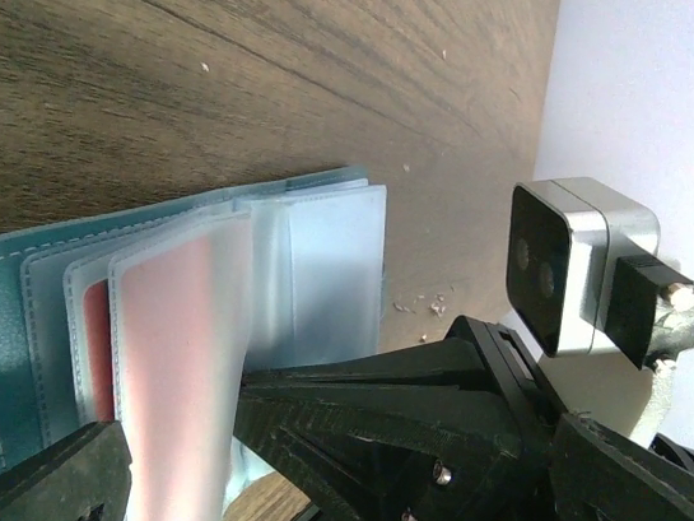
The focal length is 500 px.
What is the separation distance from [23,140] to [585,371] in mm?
156

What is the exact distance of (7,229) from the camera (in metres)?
0.091

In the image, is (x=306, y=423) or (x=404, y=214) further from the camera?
(x=404, y=214)

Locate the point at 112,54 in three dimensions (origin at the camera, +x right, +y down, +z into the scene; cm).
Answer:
(-5.0, -4.4, 10.4)

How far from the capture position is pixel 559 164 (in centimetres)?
70.7

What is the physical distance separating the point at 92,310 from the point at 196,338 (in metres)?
0.030

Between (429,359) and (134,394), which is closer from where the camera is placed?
(134,394)

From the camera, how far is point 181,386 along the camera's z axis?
0.110m

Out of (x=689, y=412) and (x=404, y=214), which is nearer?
(x=404, y=214)

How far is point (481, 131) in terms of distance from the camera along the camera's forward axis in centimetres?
39.9

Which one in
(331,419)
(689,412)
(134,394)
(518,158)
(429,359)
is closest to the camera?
(134,394)

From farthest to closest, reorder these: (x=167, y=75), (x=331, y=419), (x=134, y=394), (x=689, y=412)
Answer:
(x=689, y=412) > (x=331, y=419) > (x=167, y=75) > (x=134, y=394)

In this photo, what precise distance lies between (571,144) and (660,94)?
11.8 cm

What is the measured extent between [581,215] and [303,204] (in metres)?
0.078

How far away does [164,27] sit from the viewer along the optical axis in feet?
0.379

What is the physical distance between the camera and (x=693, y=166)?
0.638 meters

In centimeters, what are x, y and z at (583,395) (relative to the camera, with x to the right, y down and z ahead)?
(7.1, 4.1, 15.0)

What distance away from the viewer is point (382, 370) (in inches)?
6.18

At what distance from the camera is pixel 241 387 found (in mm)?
146

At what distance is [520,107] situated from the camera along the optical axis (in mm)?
526

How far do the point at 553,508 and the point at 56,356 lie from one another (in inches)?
4.97

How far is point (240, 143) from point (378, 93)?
0.097 m

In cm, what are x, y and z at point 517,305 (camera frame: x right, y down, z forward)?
(5.4, 1.4, 15.8)
